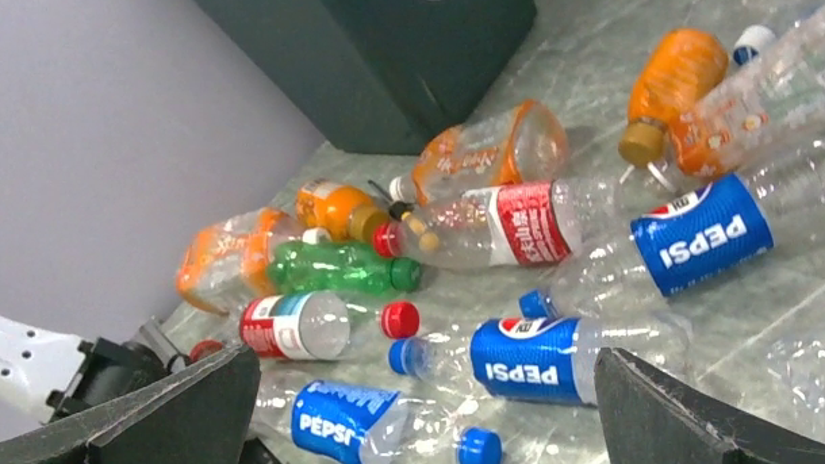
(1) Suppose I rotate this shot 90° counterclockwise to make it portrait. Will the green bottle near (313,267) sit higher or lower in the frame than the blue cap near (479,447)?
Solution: Lower.
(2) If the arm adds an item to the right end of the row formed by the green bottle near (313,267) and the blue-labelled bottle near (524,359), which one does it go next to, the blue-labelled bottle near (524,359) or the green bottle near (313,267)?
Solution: The blue-labelled bottle.
